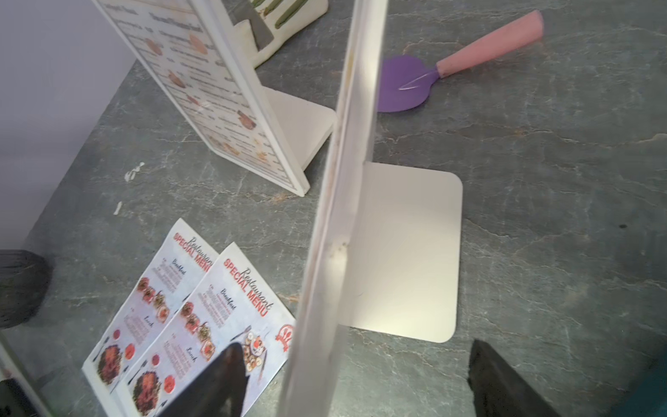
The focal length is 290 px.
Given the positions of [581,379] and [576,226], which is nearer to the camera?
[581,379]

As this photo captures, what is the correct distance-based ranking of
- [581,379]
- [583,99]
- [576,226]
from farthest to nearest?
[583,99] > [576,226] > [581,379]

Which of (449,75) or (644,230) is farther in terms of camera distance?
(449,75)

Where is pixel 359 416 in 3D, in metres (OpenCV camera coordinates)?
(0.024, 0.172, 0.258)

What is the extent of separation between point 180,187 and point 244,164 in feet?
0.372

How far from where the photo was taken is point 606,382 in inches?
7.98

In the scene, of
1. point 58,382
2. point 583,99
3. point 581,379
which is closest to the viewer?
point 581,379

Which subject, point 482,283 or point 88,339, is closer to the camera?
point 482,283

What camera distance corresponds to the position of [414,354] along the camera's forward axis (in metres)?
0.254

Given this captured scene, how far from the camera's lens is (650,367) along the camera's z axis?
0.196 m

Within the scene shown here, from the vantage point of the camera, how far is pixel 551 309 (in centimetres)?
22.5

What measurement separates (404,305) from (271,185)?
203 millimetres

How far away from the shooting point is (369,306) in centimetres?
27.7

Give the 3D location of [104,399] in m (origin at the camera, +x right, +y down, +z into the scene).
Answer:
(-0.267, 0.208, 0.364)

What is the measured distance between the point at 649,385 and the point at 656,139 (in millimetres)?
188

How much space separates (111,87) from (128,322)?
0.415m

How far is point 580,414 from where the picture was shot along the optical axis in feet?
0.670

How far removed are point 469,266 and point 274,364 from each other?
0.212 m

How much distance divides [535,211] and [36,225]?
2.350ft

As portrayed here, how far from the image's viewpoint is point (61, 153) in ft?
1.735

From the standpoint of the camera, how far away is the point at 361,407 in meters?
0.259

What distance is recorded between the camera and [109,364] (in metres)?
0.374

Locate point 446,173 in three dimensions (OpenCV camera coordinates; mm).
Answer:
(116, -33, 282)
